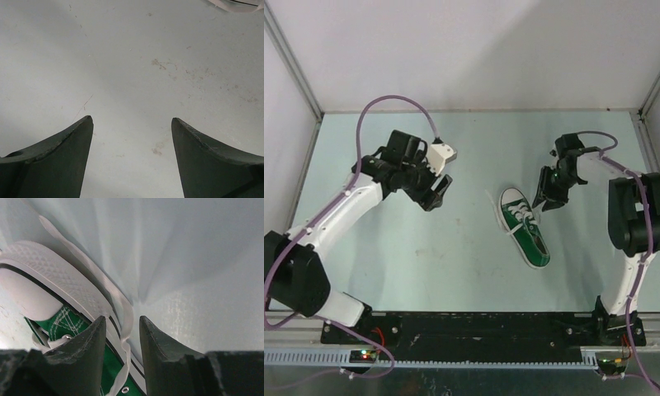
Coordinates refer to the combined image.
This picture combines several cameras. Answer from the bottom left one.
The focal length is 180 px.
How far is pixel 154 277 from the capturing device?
0.132 metres

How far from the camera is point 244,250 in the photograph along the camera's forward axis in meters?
0.100

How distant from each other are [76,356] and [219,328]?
4.61 inches

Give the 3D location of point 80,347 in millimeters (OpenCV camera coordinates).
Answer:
(-24, 24, 82)

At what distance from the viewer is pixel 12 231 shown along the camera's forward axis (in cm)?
14.9

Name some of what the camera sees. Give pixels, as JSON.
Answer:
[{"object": "white lace", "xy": [88, 266]}]

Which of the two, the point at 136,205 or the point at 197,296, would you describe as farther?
the point at 197,296

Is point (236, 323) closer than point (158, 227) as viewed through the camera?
No

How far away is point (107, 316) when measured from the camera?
15.2cm

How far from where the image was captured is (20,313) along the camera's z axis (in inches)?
10.05

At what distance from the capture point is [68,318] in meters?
0.139

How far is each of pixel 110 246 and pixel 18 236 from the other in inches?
3.54

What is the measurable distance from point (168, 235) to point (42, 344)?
14.3 cm

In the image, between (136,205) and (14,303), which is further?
(14,303)

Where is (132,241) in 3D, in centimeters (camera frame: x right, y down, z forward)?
(0.0, -3.7, 11.9)

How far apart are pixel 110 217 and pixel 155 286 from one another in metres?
0.059

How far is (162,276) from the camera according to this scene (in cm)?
12.8

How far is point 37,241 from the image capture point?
14.7 cm
